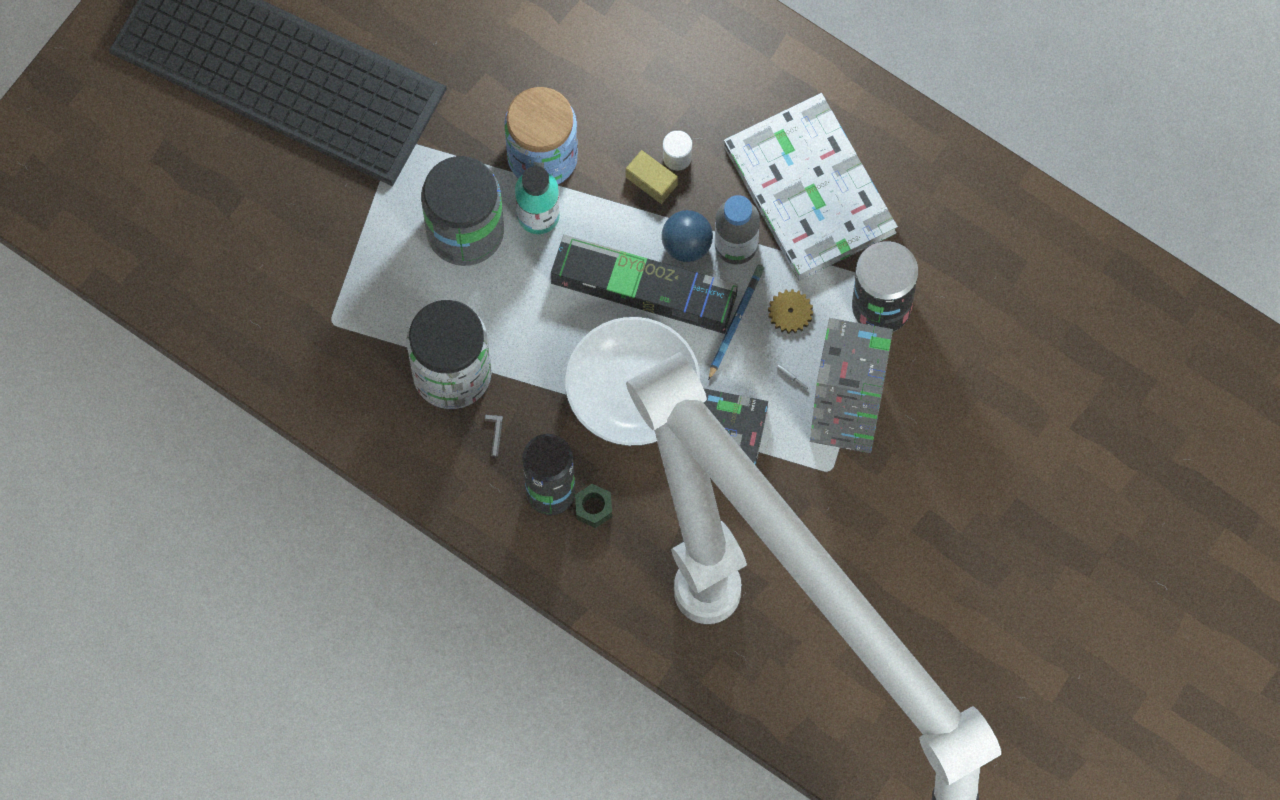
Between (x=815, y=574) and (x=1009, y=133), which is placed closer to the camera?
(x=815, y=574)

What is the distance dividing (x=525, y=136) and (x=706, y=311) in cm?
27.3

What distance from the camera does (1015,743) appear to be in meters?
4.309

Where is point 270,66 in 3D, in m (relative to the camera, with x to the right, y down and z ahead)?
(-0.412, -0.372, 4.533)

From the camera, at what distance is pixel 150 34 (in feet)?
14.913

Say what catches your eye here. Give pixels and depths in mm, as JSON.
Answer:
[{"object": "bowl", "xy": [610, 371], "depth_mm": 4434}, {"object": "jar", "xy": [462, 211], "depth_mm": 4361}]

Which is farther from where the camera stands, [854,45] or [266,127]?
[854,45]

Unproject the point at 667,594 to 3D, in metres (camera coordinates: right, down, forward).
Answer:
(0.030, 0.209, 4.361)

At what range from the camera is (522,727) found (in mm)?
5054

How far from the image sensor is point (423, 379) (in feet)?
14.273

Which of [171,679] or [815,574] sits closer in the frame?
[815,574]

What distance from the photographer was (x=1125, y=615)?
4.351 meters

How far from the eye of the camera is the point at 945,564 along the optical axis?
4.370 meters

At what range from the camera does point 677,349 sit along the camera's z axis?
442.6cm

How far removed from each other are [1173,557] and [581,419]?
2.147ft

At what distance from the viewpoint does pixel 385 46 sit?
14.955 ft

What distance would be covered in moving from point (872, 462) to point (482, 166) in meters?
0.530

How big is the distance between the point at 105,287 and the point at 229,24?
332 millimetres
